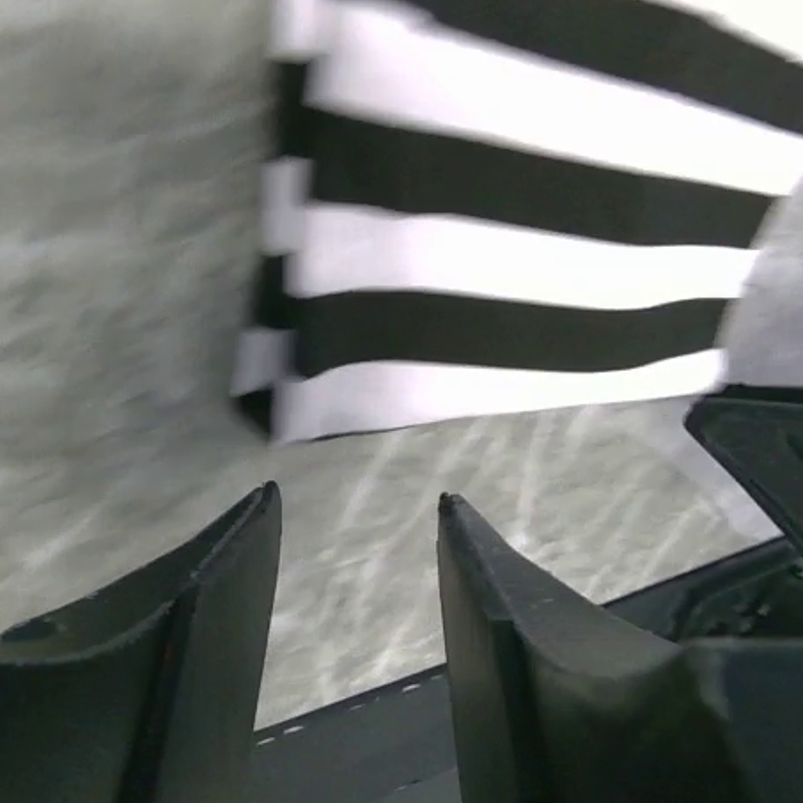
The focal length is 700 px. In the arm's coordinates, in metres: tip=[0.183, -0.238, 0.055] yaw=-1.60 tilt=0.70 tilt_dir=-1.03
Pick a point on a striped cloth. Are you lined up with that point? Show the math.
Striped cloth: at (520, 187)
Spot straight below the gripper: (277, 430)
Gap right in the picture ≈ 0.067 m
Gap up in the picture ≈ 0.054 m
Picture right, in the arm's axes = (cos(yaw), sin(yaw)) = (cos(-1.60), sin(-1.60)) = (-0.029, -1.000)
Picture up, in the arm's axes = (-sin(yaw), cos(yaw)) = (1.000, -0.029)
Move = gap right × picture right + gap up × picture up = 0.067 × (-0.029, -1.000) + 0.054 × (1.000, -0.029) = (0.052, -0.069) m
Goal = tip + move = (0.183, -0.238) + (0.052, -0.069) = (0.235, -0.307) m
Distance to move = √(0.052² + (-0.069)²) = 0.086 m
Lined up (within 0.02 m)? 0.086 ≥ 0.02, so no
